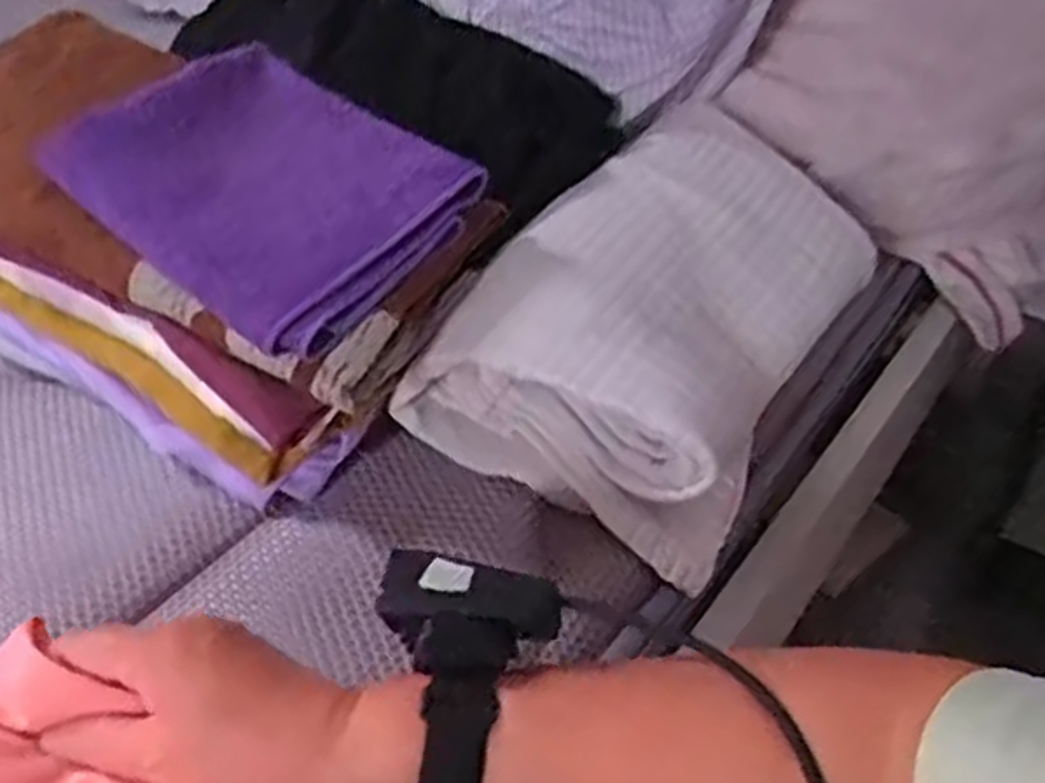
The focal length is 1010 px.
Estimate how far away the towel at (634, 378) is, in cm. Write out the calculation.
Edge pixels: (747, 130), (540, 495)
Real span ≈ 24.0 cm
Span in the image = √((747 - 540)² + (495 - 130)²) = 420 px
Depth = focal length · real span / span in the image = 1010 · 24.0 / 420 = 57.7 cm
